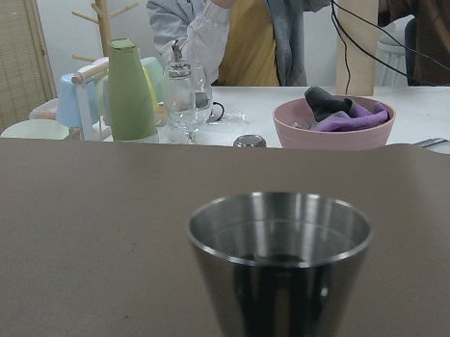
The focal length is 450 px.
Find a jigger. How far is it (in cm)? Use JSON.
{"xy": [260, 294], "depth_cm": 16.4}
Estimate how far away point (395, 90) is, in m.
1.175
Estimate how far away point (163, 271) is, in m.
0.370
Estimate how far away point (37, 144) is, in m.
0.658
